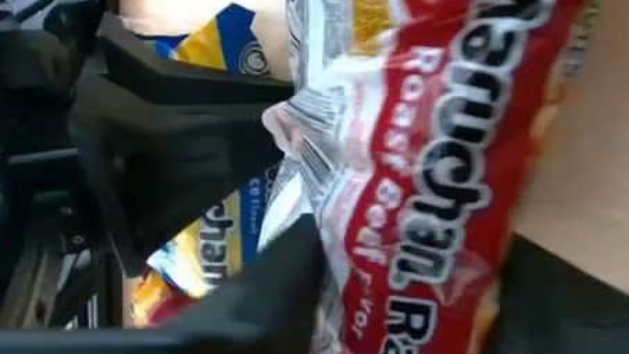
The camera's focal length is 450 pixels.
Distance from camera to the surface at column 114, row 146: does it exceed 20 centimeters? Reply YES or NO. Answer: NO
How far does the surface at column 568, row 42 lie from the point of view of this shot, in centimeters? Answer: 6.7
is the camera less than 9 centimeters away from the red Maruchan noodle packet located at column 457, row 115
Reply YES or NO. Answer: YES
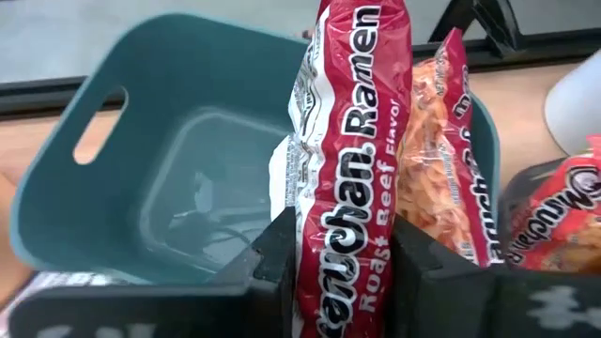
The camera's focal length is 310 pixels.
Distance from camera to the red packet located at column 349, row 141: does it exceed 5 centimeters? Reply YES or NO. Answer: YES
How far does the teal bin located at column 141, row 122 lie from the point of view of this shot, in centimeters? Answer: 18.6
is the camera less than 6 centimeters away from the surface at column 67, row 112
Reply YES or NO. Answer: NO
